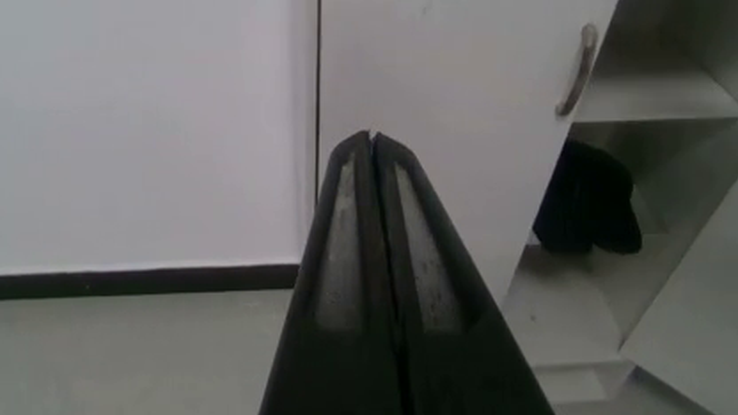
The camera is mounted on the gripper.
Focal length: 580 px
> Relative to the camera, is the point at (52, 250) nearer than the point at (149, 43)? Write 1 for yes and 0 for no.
0
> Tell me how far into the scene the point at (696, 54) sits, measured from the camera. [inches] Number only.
31.4
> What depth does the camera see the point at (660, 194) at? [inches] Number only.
34.9
